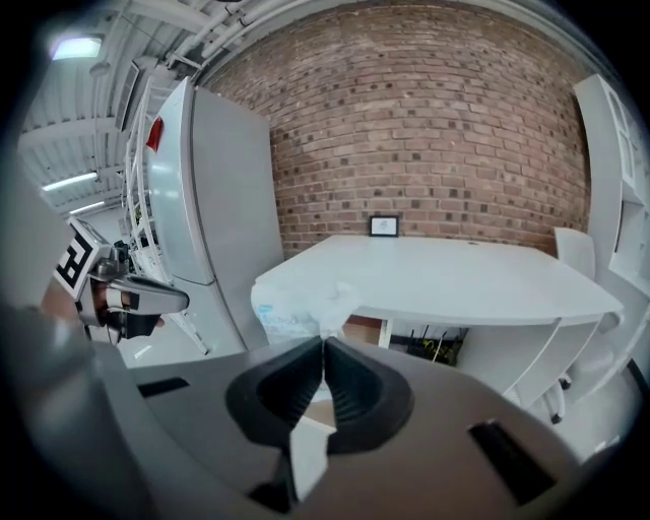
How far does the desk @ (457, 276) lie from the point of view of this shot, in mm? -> 337 mm
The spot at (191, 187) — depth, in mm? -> 409 mm
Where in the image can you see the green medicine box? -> This image doesn't seem to have a green medicine box in it.
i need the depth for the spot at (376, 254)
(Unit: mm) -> 535 mm
